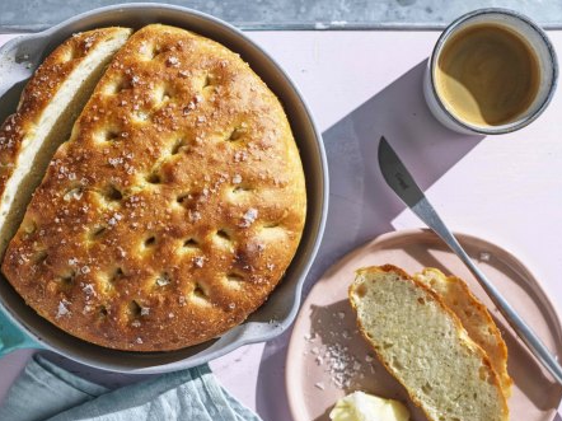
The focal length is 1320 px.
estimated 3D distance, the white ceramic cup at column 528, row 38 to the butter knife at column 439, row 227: 12.6 cm.
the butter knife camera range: 81.1 cm.
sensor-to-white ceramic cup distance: 80.3 cm.
